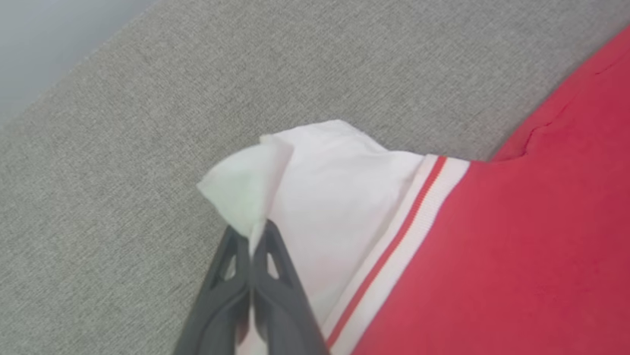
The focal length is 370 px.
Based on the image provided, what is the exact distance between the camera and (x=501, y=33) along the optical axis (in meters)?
0.228

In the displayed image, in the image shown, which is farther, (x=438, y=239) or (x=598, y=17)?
(x=598, y=17)

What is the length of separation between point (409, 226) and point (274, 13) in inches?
5.92

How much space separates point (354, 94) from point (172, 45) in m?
0.115

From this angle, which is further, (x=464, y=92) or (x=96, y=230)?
(x=464, y=92)

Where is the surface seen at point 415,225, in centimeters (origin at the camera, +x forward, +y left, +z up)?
(18.5, -4.8, -2.3)

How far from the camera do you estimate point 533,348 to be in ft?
0.564

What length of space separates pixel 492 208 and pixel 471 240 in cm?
1.9

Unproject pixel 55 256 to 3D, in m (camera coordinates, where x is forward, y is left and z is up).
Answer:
(0.175, 0.135, -0.041)

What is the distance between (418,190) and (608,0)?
0.173 metres

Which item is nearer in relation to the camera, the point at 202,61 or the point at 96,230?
the point at 96,230

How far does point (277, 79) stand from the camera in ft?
0.704

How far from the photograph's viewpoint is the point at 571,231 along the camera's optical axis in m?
0.190

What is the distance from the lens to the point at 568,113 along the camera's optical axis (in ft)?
0.687

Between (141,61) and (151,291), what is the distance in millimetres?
138

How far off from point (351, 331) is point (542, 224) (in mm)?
105

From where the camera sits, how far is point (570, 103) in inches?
8.34

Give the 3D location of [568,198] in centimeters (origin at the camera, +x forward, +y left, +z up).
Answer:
(19.4, -12.3, -1.1)

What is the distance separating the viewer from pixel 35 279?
6.71 inches

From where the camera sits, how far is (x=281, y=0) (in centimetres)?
23.7

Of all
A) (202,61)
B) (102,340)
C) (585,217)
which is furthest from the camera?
(202,61)

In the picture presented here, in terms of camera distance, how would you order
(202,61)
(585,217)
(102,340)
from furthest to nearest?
(202,61), (585,217), (102,340)

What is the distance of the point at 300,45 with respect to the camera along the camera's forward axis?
22.3 centimetres
